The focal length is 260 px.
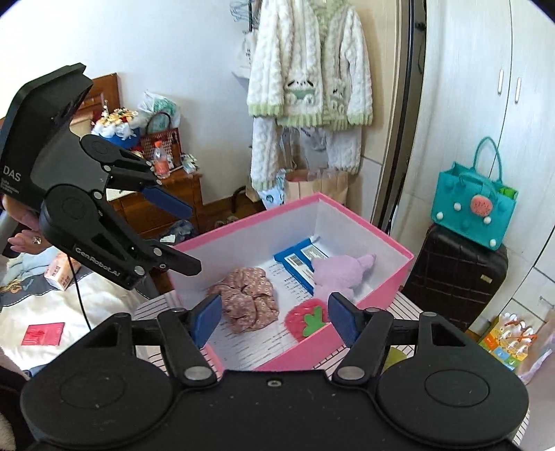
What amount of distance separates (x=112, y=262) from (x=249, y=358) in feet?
0.767

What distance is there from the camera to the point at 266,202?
1.413 m

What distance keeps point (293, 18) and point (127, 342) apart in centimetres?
101.6

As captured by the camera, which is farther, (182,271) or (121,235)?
(182,271)

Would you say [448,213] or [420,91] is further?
[420,91]

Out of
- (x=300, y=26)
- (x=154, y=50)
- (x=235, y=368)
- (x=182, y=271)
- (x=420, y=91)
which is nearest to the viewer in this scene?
(x=182, y=271)

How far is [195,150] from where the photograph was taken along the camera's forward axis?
1369mm

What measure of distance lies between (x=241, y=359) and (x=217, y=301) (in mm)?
209

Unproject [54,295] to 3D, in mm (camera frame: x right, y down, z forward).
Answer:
(-714, 177, 600)

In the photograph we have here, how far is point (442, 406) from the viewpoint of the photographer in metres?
0.042

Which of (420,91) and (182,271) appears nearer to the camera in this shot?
(182,271)

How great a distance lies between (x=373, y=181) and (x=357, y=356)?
1.285m

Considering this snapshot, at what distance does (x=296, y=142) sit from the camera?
1.473 metres

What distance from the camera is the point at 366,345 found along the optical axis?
0.074 metres

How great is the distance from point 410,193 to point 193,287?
0.960 meters

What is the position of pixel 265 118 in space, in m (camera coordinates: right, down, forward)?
(-0.034, -0.463, 0.904)

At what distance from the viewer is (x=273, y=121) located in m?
0.922

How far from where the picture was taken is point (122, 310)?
626mm

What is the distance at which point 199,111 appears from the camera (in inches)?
49.35

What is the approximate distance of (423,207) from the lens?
95.3 cm

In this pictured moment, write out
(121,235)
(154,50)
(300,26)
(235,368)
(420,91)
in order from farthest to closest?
(154,50), (420,91), (300,26), (235,368), (121,235)

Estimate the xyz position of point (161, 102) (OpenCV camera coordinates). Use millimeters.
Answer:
(-543, -668, 1036)

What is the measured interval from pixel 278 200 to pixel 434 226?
80.4 cm
